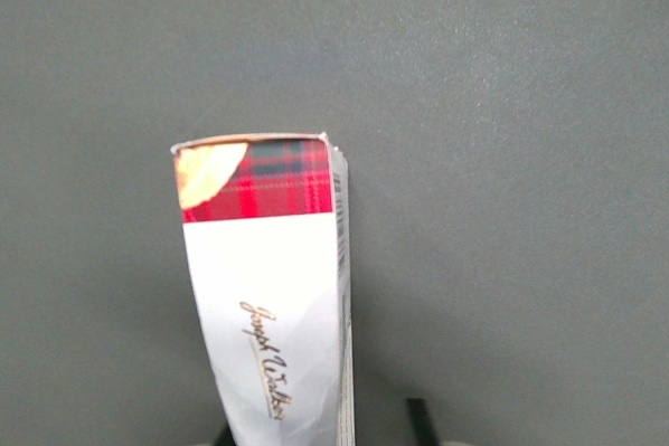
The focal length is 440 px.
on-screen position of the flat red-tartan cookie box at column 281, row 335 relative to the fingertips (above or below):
above
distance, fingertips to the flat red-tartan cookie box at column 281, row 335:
71 millimeters
